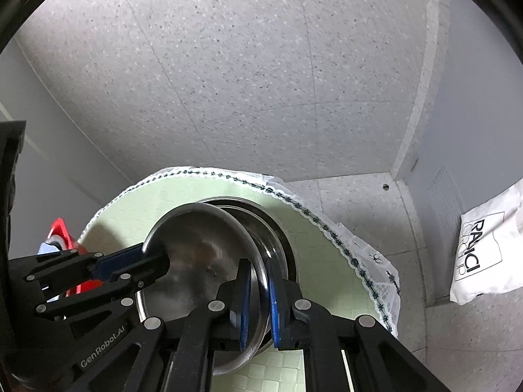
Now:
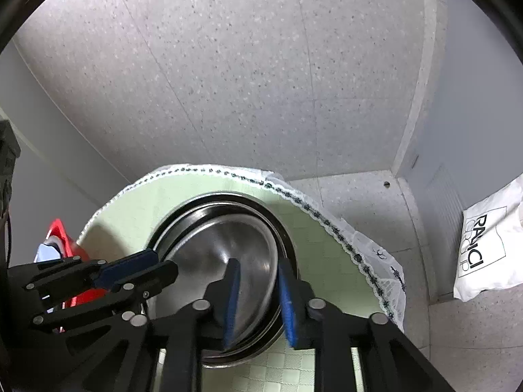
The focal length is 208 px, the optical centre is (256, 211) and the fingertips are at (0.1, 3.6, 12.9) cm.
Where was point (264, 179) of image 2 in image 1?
[265, 183]
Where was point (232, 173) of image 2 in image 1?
[233, 177]
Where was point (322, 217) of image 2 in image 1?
[321, 222]
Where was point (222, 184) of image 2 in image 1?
[224, 188]
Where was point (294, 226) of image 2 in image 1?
[293, 230]
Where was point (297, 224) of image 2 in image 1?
[297, 229]
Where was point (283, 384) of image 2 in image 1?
[282, 382]
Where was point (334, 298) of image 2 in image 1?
[332, 301]
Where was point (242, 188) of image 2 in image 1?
[243, 192]
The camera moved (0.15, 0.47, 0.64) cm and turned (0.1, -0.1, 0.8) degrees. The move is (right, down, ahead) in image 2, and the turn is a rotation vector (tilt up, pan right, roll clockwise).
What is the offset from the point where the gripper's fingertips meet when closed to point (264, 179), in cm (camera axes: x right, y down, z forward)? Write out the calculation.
In image 1: (265, 183)
Lens distortion: small
Corrected for the turn = (265, 183) rotated by (-0.1, 0.1, -0.8) degrees = (265, 183)
Parallax in y = 183 - 179 = 4 px, too small to triangulate
Depth by eye: about 24.3 cm
Right of the camera = (x - centre x) * depth / focal length = (264 - 256) * 24.3 / 208 = 0.9 cm
Down from the camera = (y - centre y) * depth / focal length = (179 - 211) * 24.3 / 208 = -3.7 cm
From the fingertips = (right, down, depth) - fingertips = (0.9, -3.7, 24.3) - (0.1, 3.6, 12.9) = (0.8, -7.3, 11.4) cm
Would closing now pinch that exact spot? no
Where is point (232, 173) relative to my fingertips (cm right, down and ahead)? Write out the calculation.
In image 1: (233, 177)
Lens distortion: small
Corrected for the turn = (233, 177) rotated by (-0.1, 0.1, -0.8) degrees = (233, 178)
Parallax in y = 178 - 173 = 5 px, too small to triangulate
Depth by eye: about 25.7 cm
Right of the camera: about -3.1 cm
Down from the camera: about -4.8 cm
From the fingertips = (right, down, depth) - fingertips = (-3.1, -4.8, 25.7) - (0.1, 3.6, 12.9) = (-3.2, -8.4, 12.8) cm
Would closing now pinch that exact spot? no
